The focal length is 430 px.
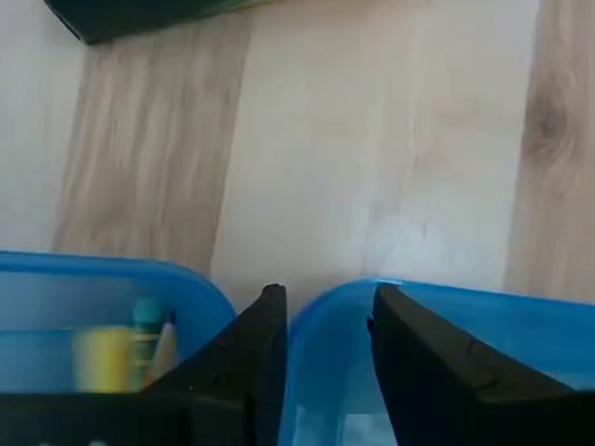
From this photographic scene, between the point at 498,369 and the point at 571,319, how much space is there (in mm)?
80

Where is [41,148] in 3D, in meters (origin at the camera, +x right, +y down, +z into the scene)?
(-0.073, -0.021, 0.121)

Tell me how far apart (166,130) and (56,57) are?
38 millimetres

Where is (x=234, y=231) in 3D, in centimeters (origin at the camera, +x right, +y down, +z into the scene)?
(-1.8, 0.2, 12.4)

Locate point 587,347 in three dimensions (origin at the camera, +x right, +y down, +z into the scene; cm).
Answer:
(8.5, 3.7, 12.7)

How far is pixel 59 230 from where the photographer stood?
12.0cm

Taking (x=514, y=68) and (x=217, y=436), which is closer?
(x=217, y=436)

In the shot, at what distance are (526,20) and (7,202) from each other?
0.164 metres

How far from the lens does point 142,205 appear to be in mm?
122

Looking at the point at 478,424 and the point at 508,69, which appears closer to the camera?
the point at 478,424

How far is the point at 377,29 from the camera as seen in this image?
0.132m

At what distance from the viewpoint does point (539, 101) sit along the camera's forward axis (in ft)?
0.441

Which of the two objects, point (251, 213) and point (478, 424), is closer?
point (478, 424)

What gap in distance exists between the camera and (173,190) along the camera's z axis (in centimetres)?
12.3

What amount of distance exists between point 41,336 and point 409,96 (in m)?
0.123

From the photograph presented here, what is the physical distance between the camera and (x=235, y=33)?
0.128 m

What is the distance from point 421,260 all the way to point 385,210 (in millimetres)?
18

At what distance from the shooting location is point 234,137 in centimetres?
12.6

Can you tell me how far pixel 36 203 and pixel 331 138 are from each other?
86 millimetres

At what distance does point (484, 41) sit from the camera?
134 millimetres

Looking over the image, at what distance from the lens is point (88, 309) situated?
0.113 metres
